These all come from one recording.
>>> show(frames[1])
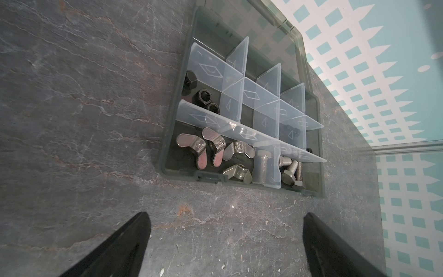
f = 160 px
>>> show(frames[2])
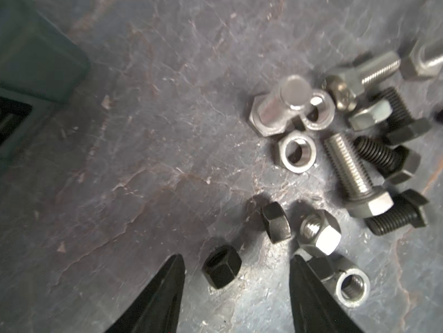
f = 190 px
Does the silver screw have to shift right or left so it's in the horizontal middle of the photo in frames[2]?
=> Left.
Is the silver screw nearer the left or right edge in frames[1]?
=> Right.
